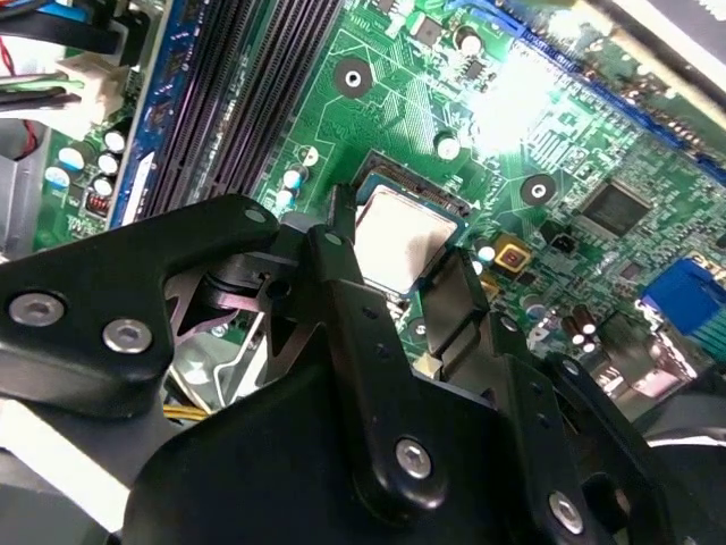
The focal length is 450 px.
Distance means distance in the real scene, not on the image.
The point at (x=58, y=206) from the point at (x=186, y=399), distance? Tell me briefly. Looks like 3.9 in.
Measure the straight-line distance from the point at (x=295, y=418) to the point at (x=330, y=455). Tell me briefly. Roughly 0.3 in.
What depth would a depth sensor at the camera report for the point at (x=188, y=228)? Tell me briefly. 3.6 in, roughly.
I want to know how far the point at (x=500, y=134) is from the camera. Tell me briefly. Approximately 5.9 in.
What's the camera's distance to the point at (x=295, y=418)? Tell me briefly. 2.7 in or so.
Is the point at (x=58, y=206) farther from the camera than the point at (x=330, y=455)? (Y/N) Y
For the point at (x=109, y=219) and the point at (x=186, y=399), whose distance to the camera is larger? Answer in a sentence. That's the point at (x=186, y=399).
